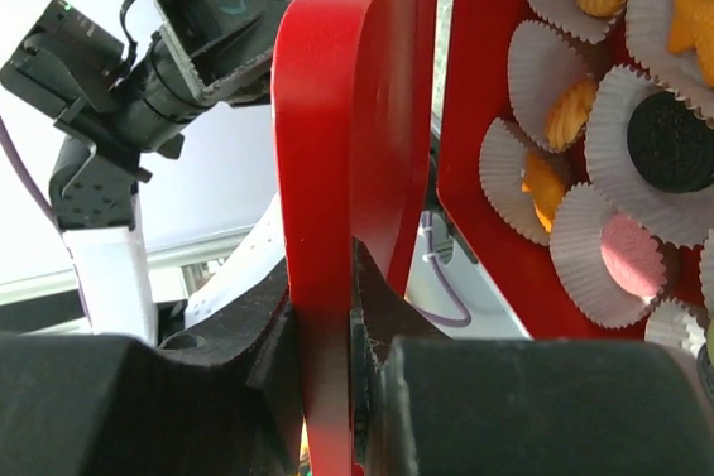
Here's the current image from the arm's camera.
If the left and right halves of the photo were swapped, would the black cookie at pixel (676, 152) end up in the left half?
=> yes
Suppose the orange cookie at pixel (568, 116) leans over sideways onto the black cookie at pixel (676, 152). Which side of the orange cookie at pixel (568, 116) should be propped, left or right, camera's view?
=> right
